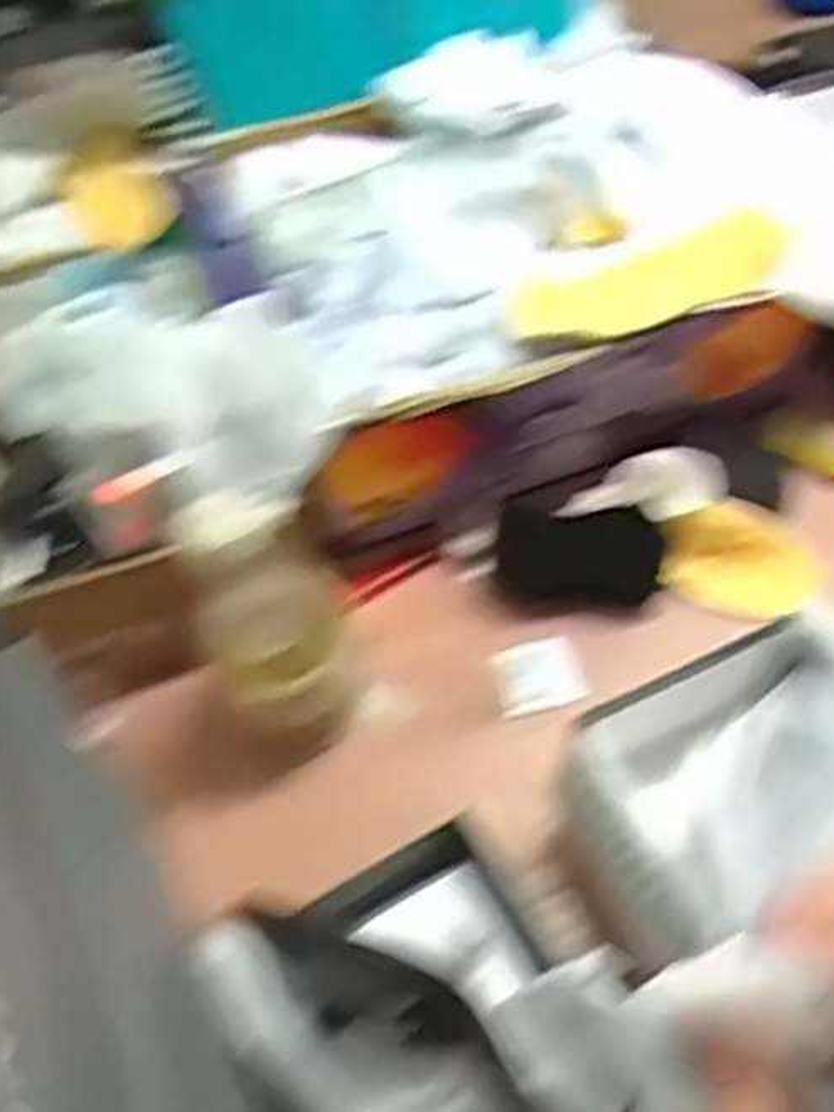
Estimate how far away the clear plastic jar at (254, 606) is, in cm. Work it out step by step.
Endpoints: (228, 490), (298, 753)
Physical size ≈ 16.0 cm
Size in pixels = sqrt((298 - 228)^2 + (753 - 490)^2) = 272 px
Focal length ≈ 1120 px
Depth = focal length * physical size / size in pixels = 1120 * 16.0 / 272 = 65.9 cm
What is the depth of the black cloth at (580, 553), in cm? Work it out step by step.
Endpoints: (493, 547), (662, 562)
Physical size ≈ 11.7 cm
Size in pixels = sqrt((662 - 493)^2 + (562 - 547)^2) = 170 px
Depth = focal length * physical size / size in pixels = 1120 * 11.7 / 170 = 77.1 cm
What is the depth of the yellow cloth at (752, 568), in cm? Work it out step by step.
Endpoints: (660, 568), (825, 569)
Physical size ≈ 11.6 cm
Size in pixels = sqrt((825 - 660)^2 + (569 - 568)^2) = 165 px
Depth = focal length * physical size / size in pixels = 1120 * 11.6 / 165 = 78.7 cm
